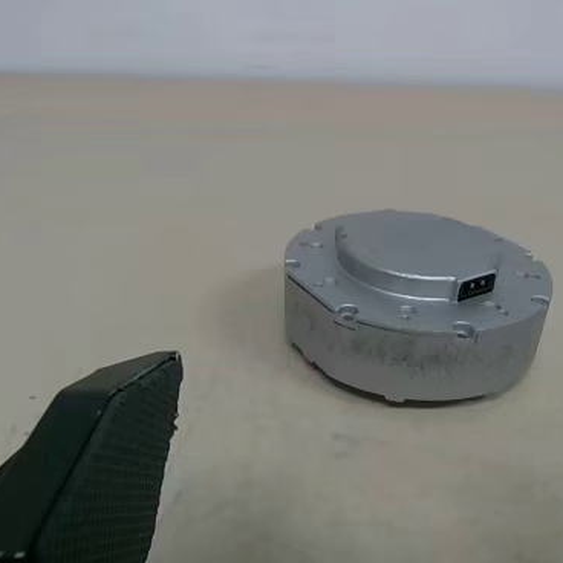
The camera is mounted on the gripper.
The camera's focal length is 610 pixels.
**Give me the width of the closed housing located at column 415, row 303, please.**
8.1 centimeters.

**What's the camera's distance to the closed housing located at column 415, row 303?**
17.8 centimeters.

